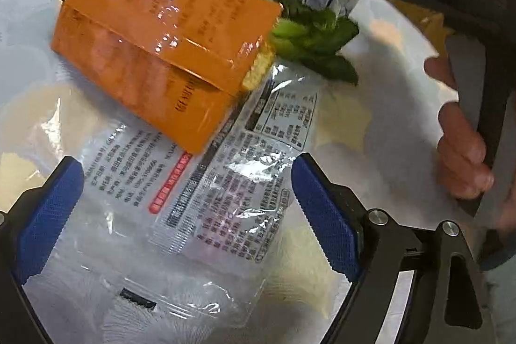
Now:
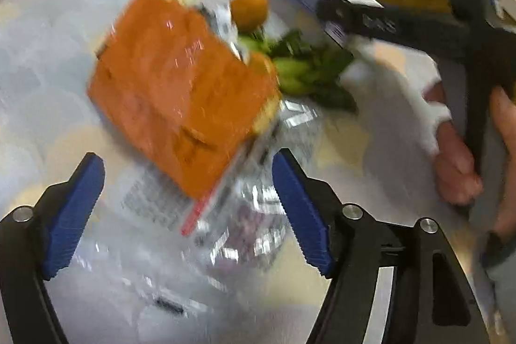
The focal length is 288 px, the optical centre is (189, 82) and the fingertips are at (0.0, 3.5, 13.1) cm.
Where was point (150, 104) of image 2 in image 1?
[129, 42]
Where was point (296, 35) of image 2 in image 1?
out of view
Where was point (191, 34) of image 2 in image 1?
out of view
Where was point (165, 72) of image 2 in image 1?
[146, 4]
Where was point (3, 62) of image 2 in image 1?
out of view
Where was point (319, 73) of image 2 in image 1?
[318, 38]
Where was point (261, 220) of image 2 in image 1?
[251, 194]
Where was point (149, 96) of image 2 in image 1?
[128, 33]
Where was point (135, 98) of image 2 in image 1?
[110, 39]
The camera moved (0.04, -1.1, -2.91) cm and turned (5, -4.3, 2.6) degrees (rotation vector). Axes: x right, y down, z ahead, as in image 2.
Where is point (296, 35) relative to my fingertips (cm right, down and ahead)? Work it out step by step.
Same point in image 1: out of view, so can't triangulate
Estimated depth ≈ 21.6 cm
Right of the camera ≈ 8.5 cm
Down from the camera ≈ -3.8 cm
Offset = (right, down, depth) − fingertips = (8.5, -3.8, 21.6) − (0.0, 3.5, 13.1) = (8.5, -7.3, 8.5) cm
Would the fingertips close on that exact spot? no
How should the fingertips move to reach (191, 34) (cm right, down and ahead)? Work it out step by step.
Same point in image 1: out of view, so can't triangulate
Estimated depth ≈ 15.0 cm
Right of the camera = (x − centre x) × depth ÷ focal length = (191 − 189) × 15.0 ÷ 288 = 0.1 cm
Down from the camera = (y − centre y) × depth ÷ focal length = (34 − 82) × 15.0 ÷ 288 = -2.5 cm
Offset = (right, down, depth) − fingertips = (0.1, -2.5, 15.0) − (0.0, 3.5, 13.1) = (0.1, -6.0, 1.9) cm
Would the fingertips close on that exact spot? no
